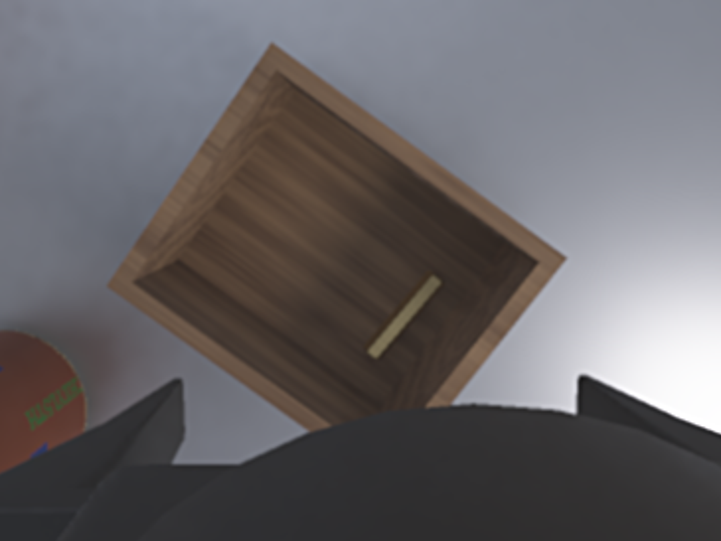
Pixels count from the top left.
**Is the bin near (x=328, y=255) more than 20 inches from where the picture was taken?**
no

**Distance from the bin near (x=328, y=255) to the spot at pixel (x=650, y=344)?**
~14.8 centimeters

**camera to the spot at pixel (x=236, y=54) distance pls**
~29.0 centimeters

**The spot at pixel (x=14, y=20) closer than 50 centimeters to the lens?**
yes

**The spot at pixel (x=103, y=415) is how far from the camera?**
~31.6 centimeters

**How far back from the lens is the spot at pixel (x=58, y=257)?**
~30.5 centimeters

